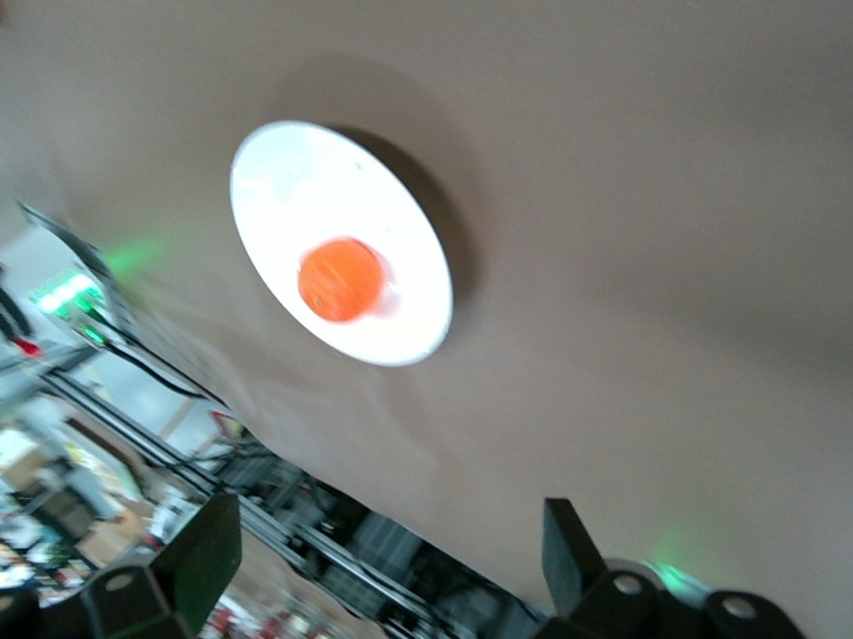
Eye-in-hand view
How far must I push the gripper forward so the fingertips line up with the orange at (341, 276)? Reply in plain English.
I'd say 10.3 inches.
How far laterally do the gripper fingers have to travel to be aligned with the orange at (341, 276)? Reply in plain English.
Something like 2.3 inches left.
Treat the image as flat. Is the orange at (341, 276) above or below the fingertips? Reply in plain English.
In the image, the orange at (341, 276) is above the fingertips.
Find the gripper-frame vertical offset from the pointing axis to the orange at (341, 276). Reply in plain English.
2.6 inches up relative to the gripper axis.
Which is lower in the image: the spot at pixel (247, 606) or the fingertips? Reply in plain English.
In the image, the spot at pixel (247, 606) appears lower than the fingertips.
